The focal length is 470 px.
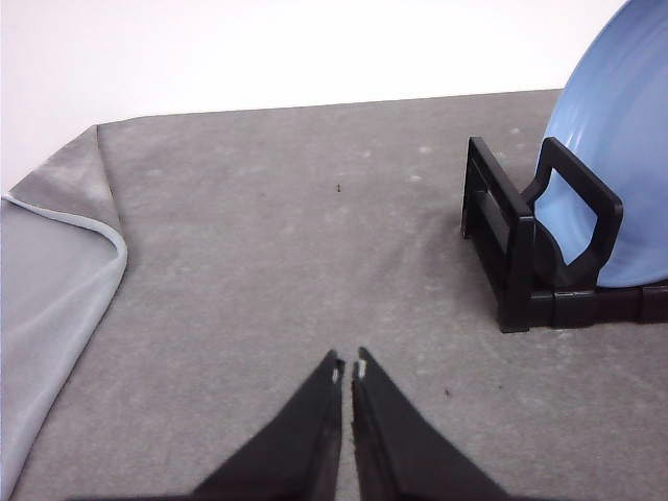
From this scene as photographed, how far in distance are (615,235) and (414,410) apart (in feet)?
0.698

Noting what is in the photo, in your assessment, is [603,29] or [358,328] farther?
[603,29]

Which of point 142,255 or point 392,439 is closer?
point 392,439

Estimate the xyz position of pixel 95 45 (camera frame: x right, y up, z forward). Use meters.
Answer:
(-0.349, 0.283, 0.660)

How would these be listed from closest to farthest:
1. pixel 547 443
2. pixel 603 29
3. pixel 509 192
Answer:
pixel 547 443 < pixel 509 192 < pixel 603 29

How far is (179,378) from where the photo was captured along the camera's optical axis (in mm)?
276

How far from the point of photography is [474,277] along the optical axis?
1.095 feet

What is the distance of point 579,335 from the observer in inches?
11.01

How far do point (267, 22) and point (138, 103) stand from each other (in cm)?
22.8

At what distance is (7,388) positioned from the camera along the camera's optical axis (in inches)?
10.83

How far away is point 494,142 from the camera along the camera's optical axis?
1.749 ft

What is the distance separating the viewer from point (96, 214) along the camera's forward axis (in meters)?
0.455

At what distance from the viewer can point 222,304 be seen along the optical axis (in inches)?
12.95

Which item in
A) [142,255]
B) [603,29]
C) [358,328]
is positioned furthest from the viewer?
[142,255]

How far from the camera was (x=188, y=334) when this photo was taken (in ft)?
1.005

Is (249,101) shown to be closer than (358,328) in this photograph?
No

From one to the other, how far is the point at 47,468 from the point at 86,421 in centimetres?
2.8

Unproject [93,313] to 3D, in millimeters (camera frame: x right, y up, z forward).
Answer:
(-172, -43, 323)

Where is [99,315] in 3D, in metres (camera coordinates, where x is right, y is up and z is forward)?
(-0.169, -0.045, 0.326)

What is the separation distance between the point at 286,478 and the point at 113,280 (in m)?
0.328

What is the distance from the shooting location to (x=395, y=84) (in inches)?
26.97

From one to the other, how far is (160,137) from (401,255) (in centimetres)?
43.0

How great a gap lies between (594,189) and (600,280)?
52mm
